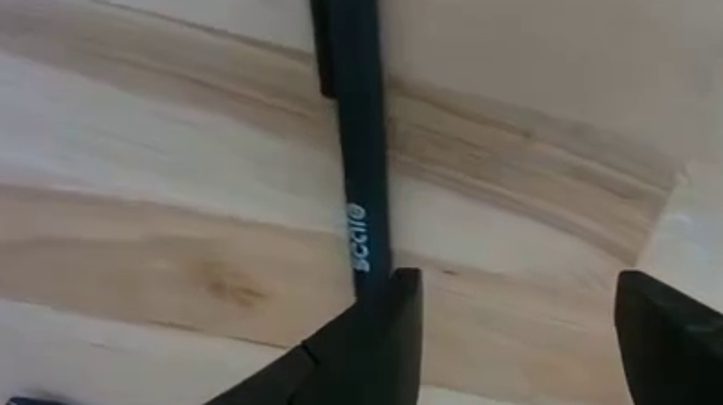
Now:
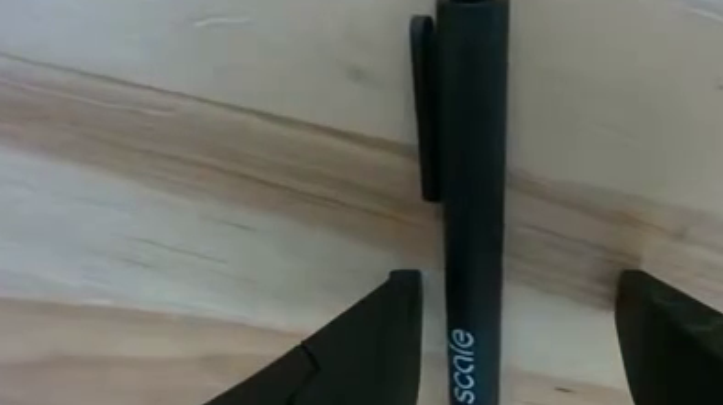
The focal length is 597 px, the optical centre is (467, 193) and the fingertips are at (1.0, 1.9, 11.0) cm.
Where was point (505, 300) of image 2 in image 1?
[390, 188]
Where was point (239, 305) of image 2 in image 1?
[183, 191]
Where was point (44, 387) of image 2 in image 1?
[19, 267]
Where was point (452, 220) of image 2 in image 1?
[345, 118]
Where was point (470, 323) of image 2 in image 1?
[362, 201]
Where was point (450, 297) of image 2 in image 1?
[342, 177]
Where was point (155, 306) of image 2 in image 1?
[115, 192]
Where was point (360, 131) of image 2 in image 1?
[271, 40]
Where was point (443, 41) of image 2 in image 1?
out of view
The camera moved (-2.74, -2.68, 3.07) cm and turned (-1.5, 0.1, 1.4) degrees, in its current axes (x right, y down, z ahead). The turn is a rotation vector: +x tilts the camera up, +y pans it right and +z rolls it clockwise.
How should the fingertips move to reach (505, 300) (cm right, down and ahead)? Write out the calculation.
Match in image 1: (390, 188)
Lens distortion: small
Without the rotation = (390, 188) rotated by (1.5, -0.1, -1.4) degrees = (389, 174)
Disparity in y = 174 - 300 = -126 px
Pixels from centre = 174 - 193 = -19 px
Depth = (focal length * move down - pixels from centre * move ahead) / disparity = (597 * (-2.68) - (-19) * 3.07) / (-126) = (-1599.96 - (-58.33)) / (-126) = -1541.63 / (-126) = 12.2 cm
Right of the camera = (x - centre x) * depth / focal length = (505 - 467) * 12.2 / 597 = 0.8 cm
Down from the camera = (y - centre y) * depth / focal length = (300 - 193) * 12.2 / 597 = 2.2 cm
Offset = (right, down, depth) - fingertips = (0.8, 2.2, 12.2) - (1.0, 1.9, 11.0) = (-0.2, 0.3, 1.2) cm
Between the fingers? maybe
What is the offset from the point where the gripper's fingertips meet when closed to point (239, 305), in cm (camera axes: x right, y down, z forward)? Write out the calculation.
Match in image 1: (183, 191)
Lens distortion: small
Without the rotation = (183, 191) rotated by (1.5, -0.1, -1.4) degrees = (181, 182)
Disparity in y = 182 - 305 = -123 px
Pixels from centre = 182 - 193 = -11 px
Depth = (focal length * move down - pixels from centre * move ahead) / disparity = (597 * (-2.68) - (-11) * 3.07) / (-123) = (-1599.96 - (-33.77)) / (-123) = -1566.19 / (-123) = 12.7 cm
Right of the camera = (x - centre x) * depth / focal length = (239 - 467) * 12.7 / 597 = -4.9 cm
Down from the camera = (y - centre y) * depth / focal length = (305 - 193) * 12.7 / 597 = 2.4 cm
Offset = (right, down, depth) - fingertips = (-4.9, 2.4, 12.7) - (1.0, 1.9, 11.0) = (-5.9, 0.5, 1.7) cm
Between the fingers? no
